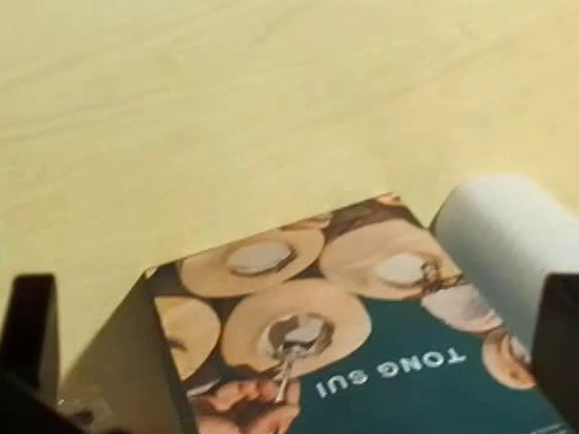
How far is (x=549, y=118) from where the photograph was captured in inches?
28.82

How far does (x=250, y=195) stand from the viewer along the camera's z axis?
675 millimetres

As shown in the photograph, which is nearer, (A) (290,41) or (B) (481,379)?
(B) (481,379)

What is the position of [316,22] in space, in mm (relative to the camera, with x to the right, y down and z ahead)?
(17, -133, 618)

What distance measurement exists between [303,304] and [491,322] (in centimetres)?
12.1

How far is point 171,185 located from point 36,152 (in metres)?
0.104

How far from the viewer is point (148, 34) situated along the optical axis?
58.1 centimetres

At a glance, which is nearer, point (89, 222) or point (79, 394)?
point (89, 222)

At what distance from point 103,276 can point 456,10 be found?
32.2 cm

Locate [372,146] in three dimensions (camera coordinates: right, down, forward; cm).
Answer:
(6.0, -5.3, 68.8)

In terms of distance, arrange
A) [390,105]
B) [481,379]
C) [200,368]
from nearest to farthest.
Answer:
[481,379] → [200,368] → [390,105]

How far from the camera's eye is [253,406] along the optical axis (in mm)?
556

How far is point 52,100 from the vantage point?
0.581 metres

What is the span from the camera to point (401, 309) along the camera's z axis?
23.77 inches

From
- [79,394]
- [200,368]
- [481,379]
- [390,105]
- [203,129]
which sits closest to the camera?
[481,379]

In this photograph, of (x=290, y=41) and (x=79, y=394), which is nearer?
(x=290, y=41)

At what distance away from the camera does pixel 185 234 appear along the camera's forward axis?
0.675 m

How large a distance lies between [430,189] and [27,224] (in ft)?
1.043

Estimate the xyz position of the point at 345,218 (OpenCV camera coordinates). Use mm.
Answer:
(41, 1, 699)

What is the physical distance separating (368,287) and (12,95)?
275 millimetres

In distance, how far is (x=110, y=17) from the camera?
22.29 inches

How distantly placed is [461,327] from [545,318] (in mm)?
421

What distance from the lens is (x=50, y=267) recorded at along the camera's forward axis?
0.650 m
